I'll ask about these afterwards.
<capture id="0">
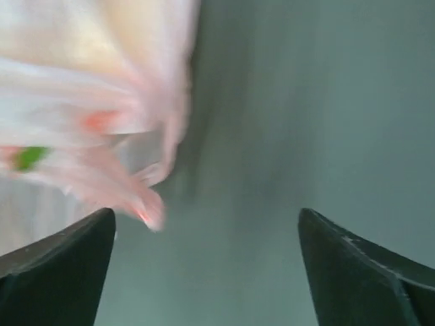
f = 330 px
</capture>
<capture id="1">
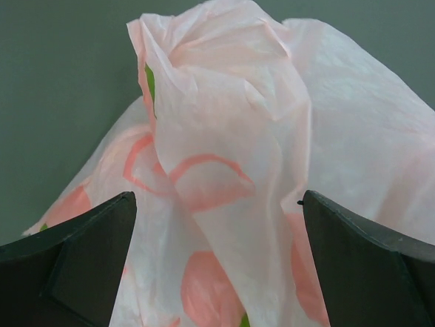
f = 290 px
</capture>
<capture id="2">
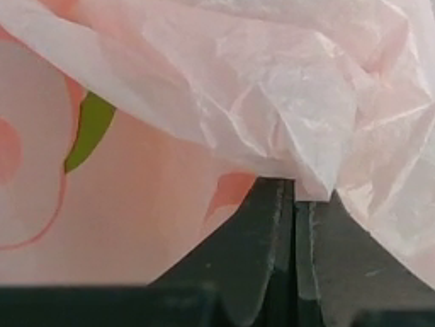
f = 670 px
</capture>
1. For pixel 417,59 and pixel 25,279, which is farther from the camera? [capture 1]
Pixel 417,59.
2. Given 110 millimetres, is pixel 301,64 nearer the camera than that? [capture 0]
No.
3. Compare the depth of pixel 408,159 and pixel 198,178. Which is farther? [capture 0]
Pixel 198,178.
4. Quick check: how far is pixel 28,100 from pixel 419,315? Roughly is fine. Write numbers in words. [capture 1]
Three hundred fifty-six millimetres.
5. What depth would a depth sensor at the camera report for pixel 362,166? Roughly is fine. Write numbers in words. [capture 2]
One hundred forty-one millimetres.
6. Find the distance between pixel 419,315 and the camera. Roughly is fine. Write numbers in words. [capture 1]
Sixty-four millimetres.
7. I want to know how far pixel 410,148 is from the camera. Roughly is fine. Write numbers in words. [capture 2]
One hundred forty-six millimetres.
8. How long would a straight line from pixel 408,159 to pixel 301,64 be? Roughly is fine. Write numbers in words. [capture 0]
One hundred ten millimetres.
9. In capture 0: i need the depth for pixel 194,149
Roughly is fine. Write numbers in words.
Two hundred ninety-four millimetres.
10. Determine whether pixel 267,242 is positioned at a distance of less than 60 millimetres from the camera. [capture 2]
No.
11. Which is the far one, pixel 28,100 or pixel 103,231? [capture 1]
Pixel 28,100.
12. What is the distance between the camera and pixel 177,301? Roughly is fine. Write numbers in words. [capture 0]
Two hundred ninety millimetres.
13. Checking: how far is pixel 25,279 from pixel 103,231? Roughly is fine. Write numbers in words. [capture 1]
Forty-three millimetres.
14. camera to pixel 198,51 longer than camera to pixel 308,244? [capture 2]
Yes.
